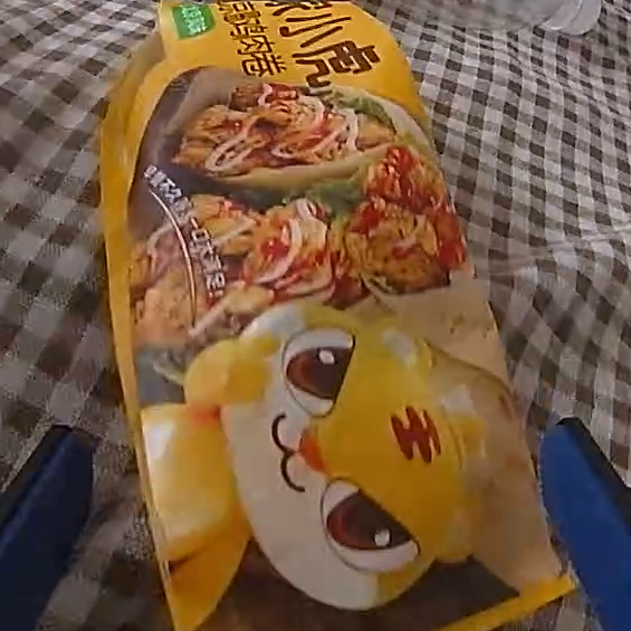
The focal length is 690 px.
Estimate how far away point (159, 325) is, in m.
0.118
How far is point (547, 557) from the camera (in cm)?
10.7
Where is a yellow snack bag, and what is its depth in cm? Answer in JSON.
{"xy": [332, 446], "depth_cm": 10.6}
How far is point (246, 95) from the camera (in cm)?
14.3
